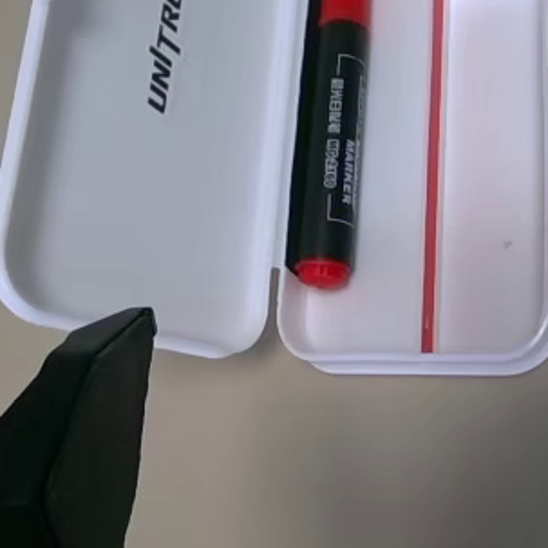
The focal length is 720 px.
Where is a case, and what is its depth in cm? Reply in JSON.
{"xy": [132, 203], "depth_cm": 20.2}
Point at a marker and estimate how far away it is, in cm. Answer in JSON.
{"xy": [326, 254], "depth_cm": 21.7}
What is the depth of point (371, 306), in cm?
21.9
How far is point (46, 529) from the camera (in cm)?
8.2
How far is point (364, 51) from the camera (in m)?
0.24
